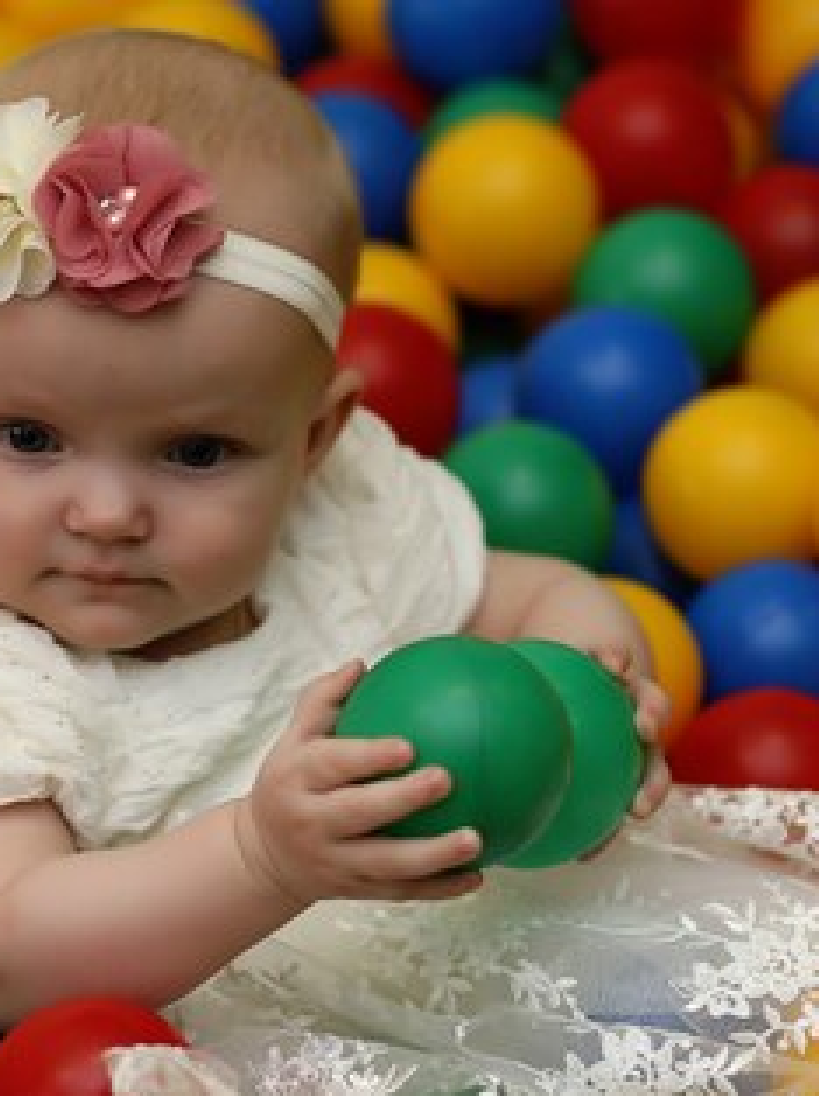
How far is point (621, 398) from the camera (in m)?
2.553
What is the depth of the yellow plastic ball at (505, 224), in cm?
268.4
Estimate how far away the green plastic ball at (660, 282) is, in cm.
263.7
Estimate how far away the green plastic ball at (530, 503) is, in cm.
240.3
